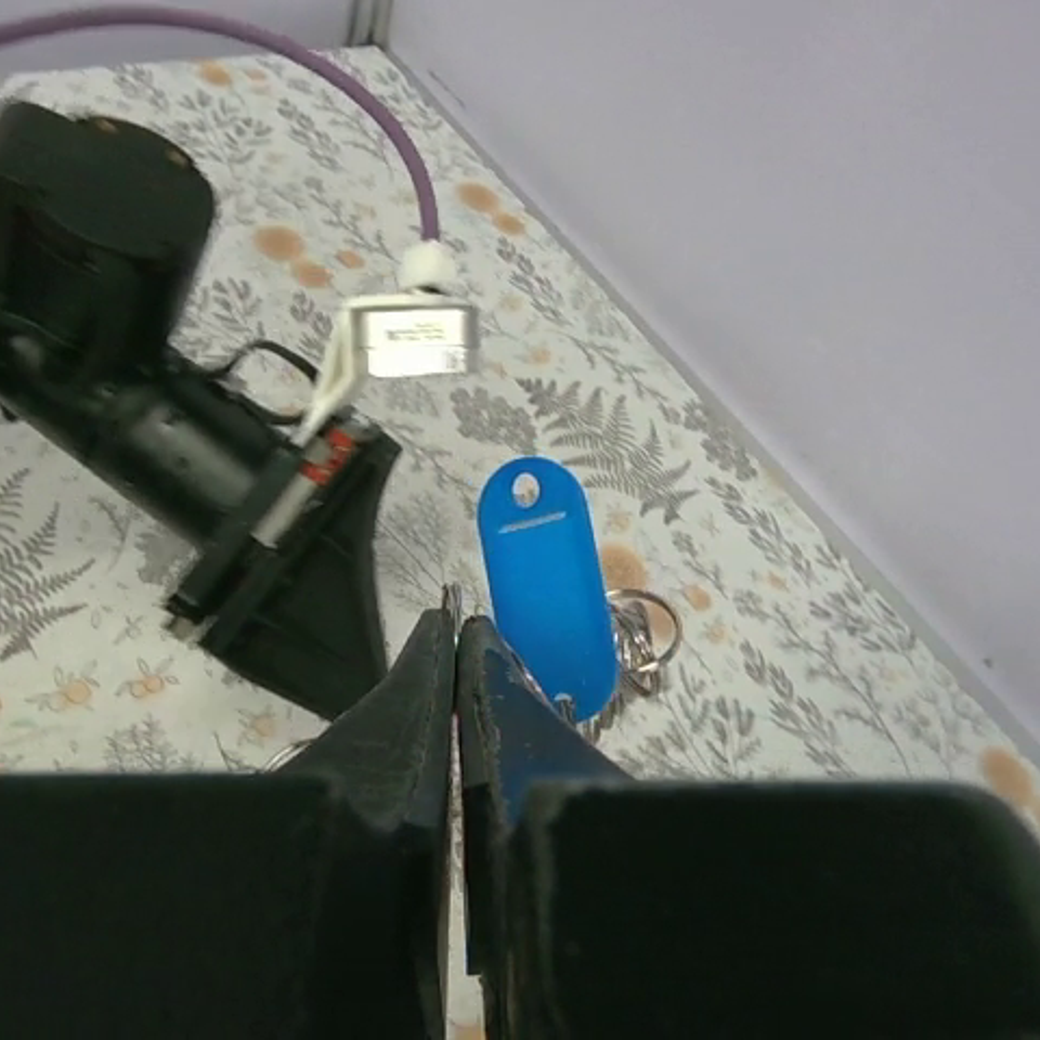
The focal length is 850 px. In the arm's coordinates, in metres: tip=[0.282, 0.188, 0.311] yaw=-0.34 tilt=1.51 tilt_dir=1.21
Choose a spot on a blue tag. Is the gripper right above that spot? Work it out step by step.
Blue tag: pixel (534, 510)
Going straight down, the gripper lands at: (287, 948)
Gap right in the picture ≈ 0.009 m
Gap up in the picture ≈ 0.018 m
Picture right, in the arm's axes = (cos(yaw), sin(yaw)) = (cos(-0.34), sin(-0.34)) = (0.943, -0.333)
Picture up, in the arm's axes = (-sin(yaw), cos(yaw)) = (0.333, 0.943)
Move = gap right × picture right + gap up × picture up = 0.009 × (0.943, -0.333) + 0.018 × (0.333, 0.943) = (0.014, 0.014) m
New position = tip + move = (0.282, 0.188) + (0.014, 0.014) = (0.296, 0.202) m
Length of the move = √(0.014² + 0.014²) = 0.01980 m
Lined up (within 0.02 m)? 0.01980 < 0.02, so yes
